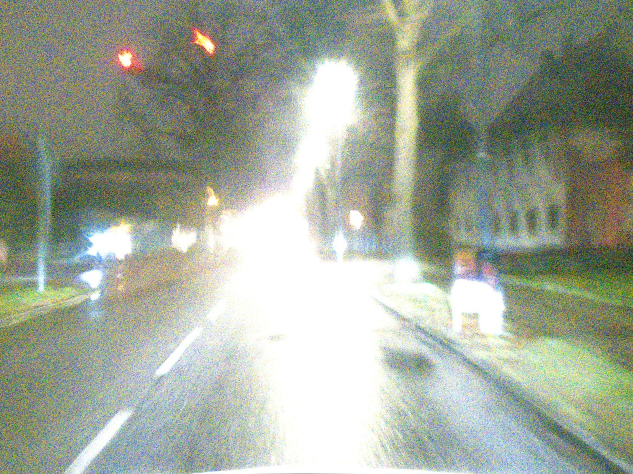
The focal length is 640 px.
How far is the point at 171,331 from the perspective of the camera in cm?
964

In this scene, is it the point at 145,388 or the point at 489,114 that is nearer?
the point at 145,388

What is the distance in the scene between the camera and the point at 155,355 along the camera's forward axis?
793 centimetres

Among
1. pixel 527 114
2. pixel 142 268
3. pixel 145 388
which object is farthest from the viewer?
pixel 527 114

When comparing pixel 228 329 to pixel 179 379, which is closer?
pixel 179 379

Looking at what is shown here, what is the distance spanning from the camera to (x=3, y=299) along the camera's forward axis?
44.1 feet

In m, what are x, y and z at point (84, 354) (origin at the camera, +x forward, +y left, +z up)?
(8.02, 2.93, -1.42)

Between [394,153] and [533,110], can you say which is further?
[533,110]

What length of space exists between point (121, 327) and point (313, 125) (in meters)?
30.9

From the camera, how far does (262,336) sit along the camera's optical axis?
31.0 feet

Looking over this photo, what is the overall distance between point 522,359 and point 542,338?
1.58 meters

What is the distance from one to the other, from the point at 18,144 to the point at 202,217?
41.3ft

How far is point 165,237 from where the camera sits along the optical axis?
46.4 meters

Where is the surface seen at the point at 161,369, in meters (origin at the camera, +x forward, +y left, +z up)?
(7.11, 1.74, -1.41)

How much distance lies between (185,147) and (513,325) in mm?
35656

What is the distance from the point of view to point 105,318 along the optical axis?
11.6 meters

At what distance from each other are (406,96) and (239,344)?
27.4 ft

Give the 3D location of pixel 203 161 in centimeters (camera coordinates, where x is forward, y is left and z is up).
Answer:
(4364, 772, 495)

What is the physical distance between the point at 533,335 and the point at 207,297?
8.17 metres

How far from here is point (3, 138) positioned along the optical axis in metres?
38.7

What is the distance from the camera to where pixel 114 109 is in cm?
4135

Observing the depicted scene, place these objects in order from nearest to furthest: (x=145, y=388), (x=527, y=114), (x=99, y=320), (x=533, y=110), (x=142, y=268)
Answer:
(x=145, y=388)
(x=99, y=320)
(x=142, y=268)
(x=533, y=110)
(x=527, y=114)

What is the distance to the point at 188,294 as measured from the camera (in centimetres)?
1537
